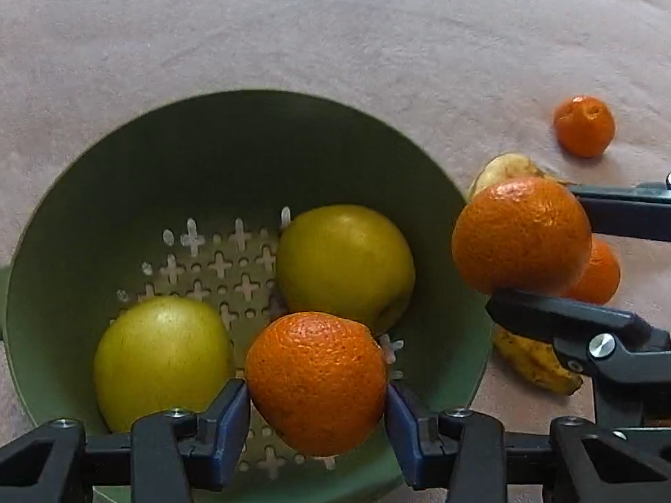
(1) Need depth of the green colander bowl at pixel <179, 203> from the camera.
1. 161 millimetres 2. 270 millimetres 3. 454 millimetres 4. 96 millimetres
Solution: 2. 270 millimetres
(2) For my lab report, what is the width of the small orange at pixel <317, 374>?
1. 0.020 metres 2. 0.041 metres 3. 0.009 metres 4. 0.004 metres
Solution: 2. 0.041 metres
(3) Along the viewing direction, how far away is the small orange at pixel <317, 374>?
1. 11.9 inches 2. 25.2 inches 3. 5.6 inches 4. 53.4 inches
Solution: 3. 5.6 inches
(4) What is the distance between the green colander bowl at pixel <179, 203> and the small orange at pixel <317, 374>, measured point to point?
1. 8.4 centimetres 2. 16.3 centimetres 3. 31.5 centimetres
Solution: 2. 16.3 centimetres
